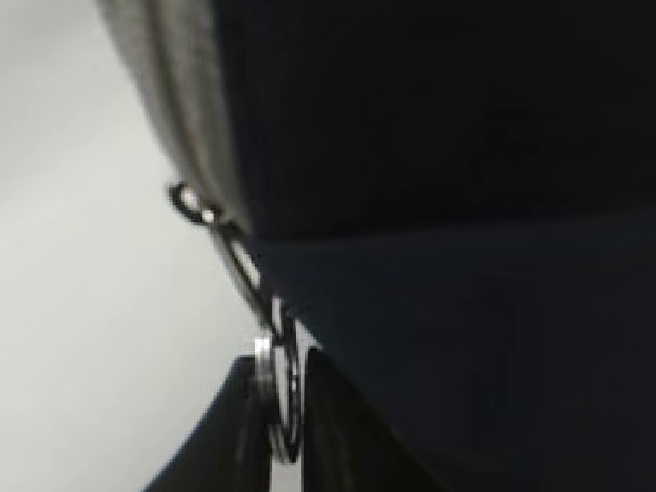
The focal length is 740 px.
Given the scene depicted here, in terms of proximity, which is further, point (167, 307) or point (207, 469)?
point (167, 307)

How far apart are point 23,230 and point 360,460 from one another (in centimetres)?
19.5

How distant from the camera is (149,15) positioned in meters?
0.069

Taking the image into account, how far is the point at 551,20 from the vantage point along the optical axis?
2.63 inches

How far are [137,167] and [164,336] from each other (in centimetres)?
7.6

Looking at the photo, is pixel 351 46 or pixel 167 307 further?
pixel 167 307

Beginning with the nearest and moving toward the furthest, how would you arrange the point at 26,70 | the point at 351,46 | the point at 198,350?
the point at 351,46
the point at 198,350
the point at 26,70

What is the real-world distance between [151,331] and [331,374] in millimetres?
112

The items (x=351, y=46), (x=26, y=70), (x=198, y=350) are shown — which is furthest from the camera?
(x=26, y=70)

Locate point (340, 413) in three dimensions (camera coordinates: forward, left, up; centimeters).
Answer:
(9.6, -0.2, -2.2)

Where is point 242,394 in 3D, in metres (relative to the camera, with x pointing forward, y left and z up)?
(0.100, 0.012, -0.020)

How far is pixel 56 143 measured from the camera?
0.903ft

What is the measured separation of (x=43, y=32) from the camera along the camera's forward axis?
332mm

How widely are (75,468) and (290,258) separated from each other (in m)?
0.121

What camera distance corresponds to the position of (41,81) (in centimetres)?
30.6

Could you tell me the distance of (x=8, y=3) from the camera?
14.11 inches

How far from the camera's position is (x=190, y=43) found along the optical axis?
0.069 m

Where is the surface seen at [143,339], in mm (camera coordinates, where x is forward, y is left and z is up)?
(206, 52, -26)

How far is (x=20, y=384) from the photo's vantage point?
0.671 feet

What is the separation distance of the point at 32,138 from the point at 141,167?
56 mm

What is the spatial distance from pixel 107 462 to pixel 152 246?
0.231ft

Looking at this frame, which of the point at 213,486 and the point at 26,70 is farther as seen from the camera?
the point at 26,70

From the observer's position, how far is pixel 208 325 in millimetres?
204
